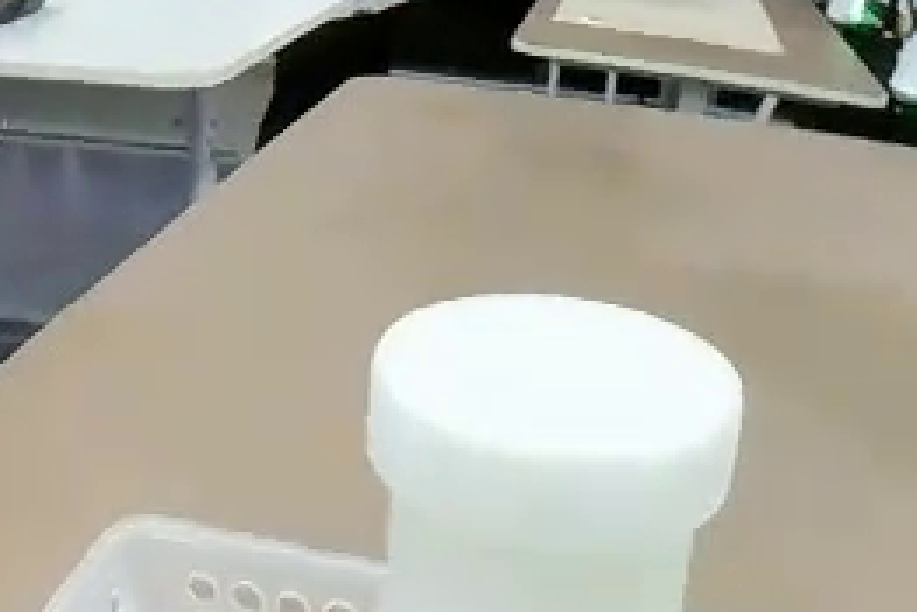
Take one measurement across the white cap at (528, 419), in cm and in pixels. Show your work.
Real span ≈ 4.5 cm
Edges: (372, 404), (738, 441)
Apparent span = √((738 - 372)² + (441 - 404)²) = 368 px
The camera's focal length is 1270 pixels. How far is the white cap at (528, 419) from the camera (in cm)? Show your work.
Distance from the camera = focal length × real span / apparent span = 1270 × 4.5 / 368 = 15.5 cm
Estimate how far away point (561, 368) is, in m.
0.163
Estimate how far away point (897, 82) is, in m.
2.066
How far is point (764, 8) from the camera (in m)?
2.612
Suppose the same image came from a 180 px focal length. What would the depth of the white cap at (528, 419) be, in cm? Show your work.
Distance from the camera = focal length × real span / apparent span = 180 × 4.5 / 368 = 2.2 cm
